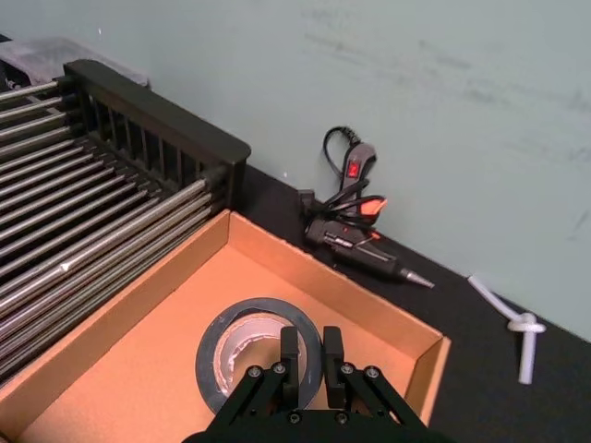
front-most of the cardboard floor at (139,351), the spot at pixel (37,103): the cardboard floor at (139,351)
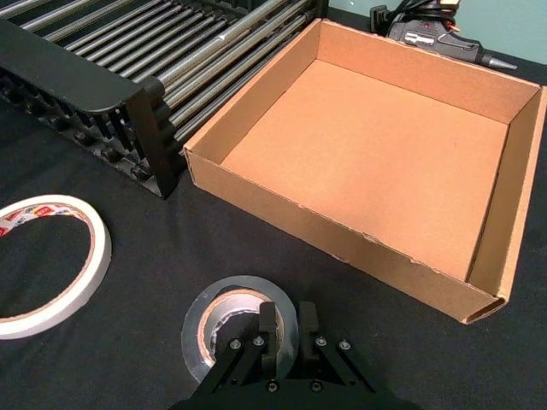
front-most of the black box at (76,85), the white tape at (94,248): the black box
